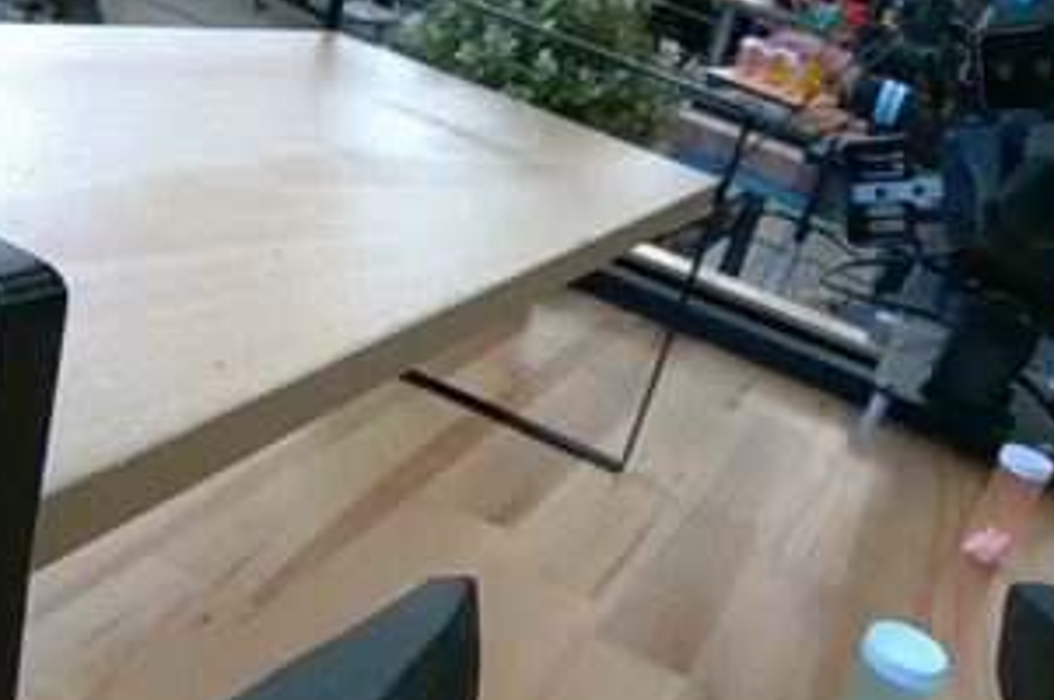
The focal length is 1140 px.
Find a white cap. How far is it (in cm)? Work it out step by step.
Position in the image: (905, 656)
Edge pixels: (865, 636), (944, 675)
Size in the image = √((944 - 865)² + (675 - 636)²) = 88 px
Actual size ≈ 2.6 cm
Distance from the camera = focal length × actual size / size in the image = 1140 × 2.6 / 88 = 33.7 cm
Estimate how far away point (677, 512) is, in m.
0.530
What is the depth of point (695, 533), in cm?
51.7
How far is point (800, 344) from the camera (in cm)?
77.0
